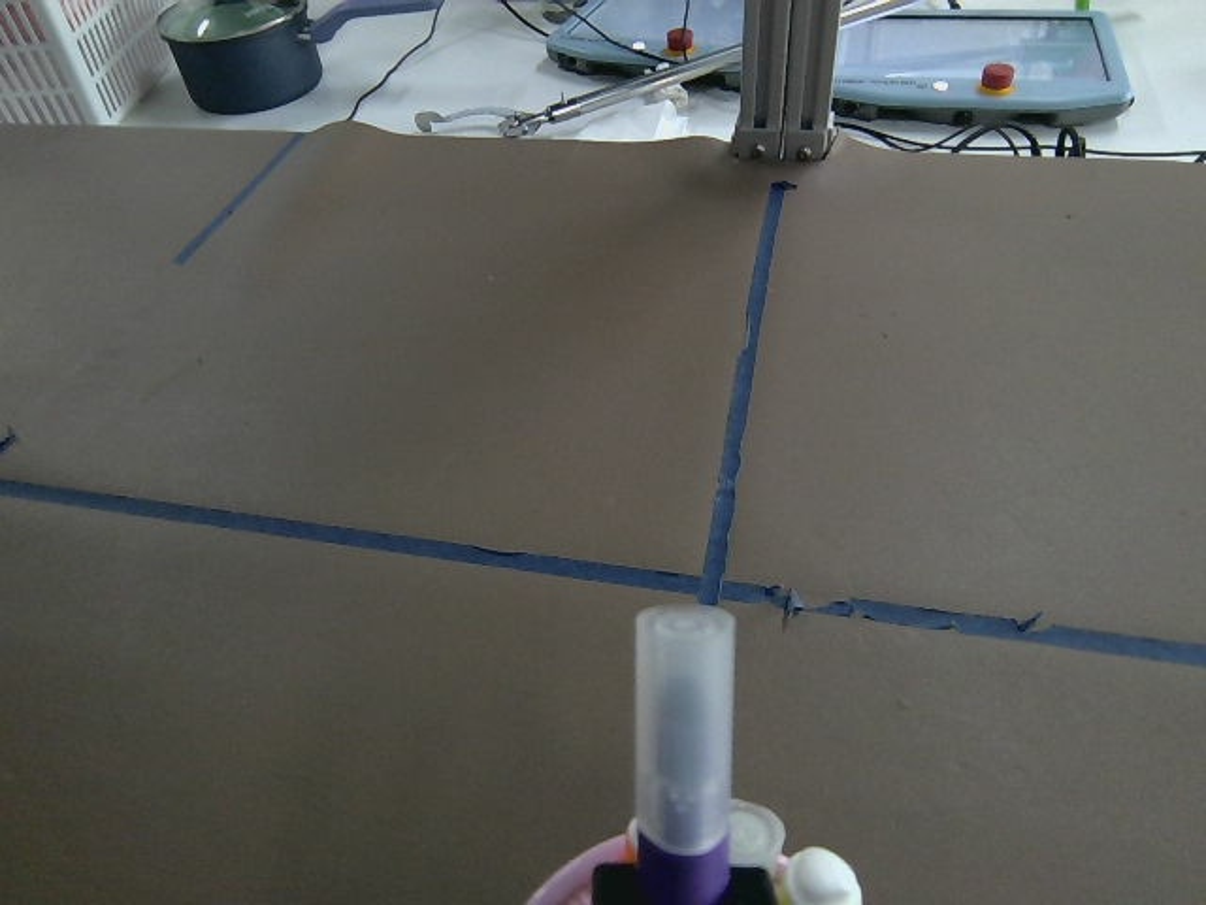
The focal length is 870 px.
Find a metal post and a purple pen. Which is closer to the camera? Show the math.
Metal post: pixel (782, 78), depth ≈ 57.8 cm
Purple pen: pixel (683, 756), depth ≈ 13.9 cm
Comparison: 13.9 < 57.8
Answer: purple pen
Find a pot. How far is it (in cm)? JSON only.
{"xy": [236, 46], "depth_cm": 95.4}
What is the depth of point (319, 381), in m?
0.50
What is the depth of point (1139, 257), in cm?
52.2
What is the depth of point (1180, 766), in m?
0.31
